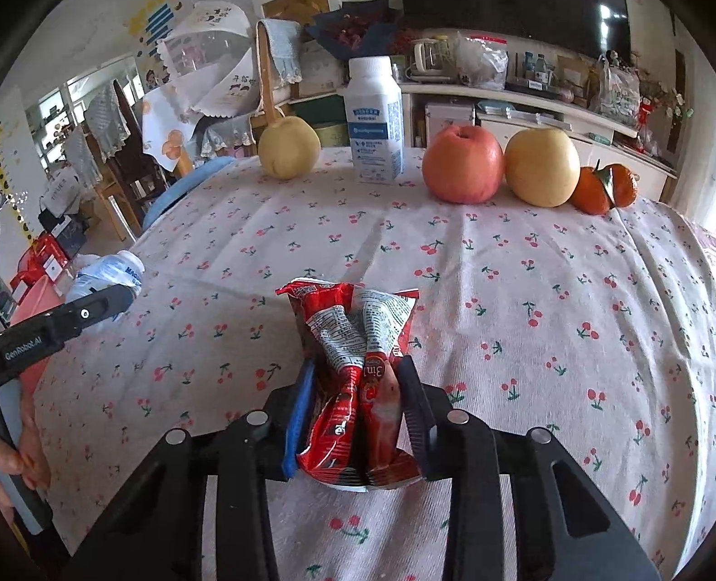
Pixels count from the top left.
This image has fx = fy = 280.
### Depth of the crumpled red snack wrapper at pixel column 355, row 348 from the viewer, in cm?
In this image, the depth of the crumpled red snack wrapper at pixel column 355, row 348 is roughly 11.2 cm.

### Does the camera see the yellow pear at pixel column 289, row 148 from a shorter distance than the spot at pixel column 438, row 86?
Yes.

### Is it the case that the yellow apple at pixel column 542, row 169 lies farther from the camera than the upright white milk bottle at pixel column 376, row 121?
No.

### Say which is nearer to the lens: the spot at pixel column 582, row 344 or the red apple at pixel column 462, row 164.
Comparing how far the spot at pixel column 582, row 344 and the red apple at pixel column 462, row 164 are from the camera, the nearer is the spot at pixel column 582, row 344.

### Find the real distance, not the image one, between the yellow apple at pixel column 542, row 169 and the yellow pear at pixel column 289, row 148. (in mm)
The direct distance between the yellow apple at pixel column 542, row 169 and the yellow pear at pixel column 289, row 148 works out to 267 mm.

